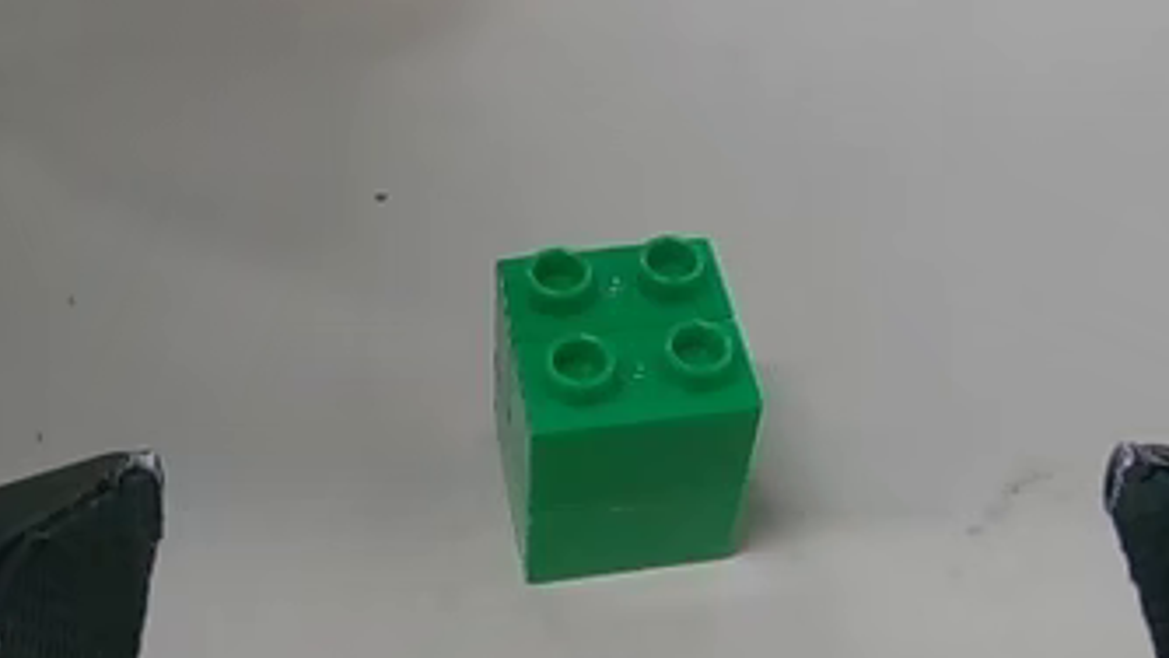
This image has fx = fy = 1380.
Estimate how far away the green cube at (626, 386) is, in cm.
19.3
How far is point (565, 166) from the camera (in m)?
0.247
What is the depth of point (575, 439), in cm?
17.4
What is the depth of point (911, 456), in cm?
20.8
